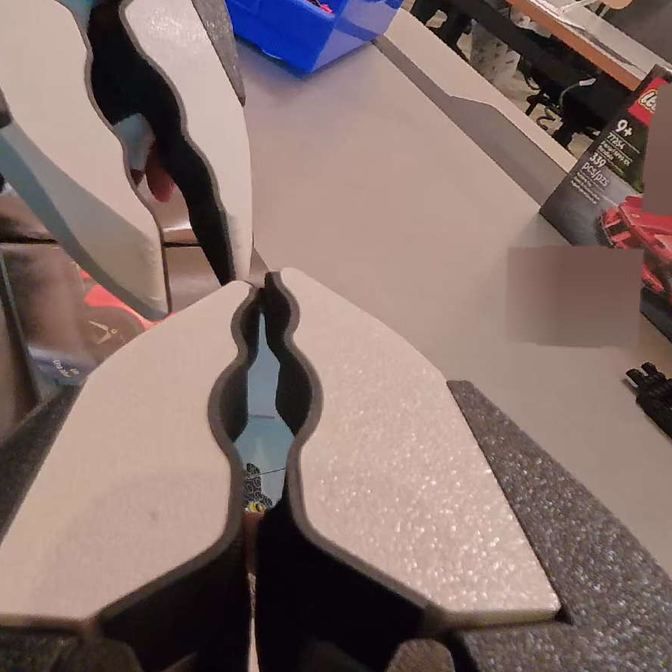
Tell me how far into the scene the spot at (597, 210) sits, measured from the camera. 52.5 cm
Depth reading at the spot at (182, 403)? 8.9 cm
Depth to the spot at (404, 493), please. 7.8 cm
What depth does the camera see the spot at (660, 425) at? 39.5 cm
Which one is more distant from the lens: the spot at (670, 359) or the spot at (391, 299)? the spot at (670, 359)
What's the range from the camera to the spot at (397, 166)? 49.4 cm
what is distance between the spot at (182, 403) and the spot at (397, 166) 43.5 cm
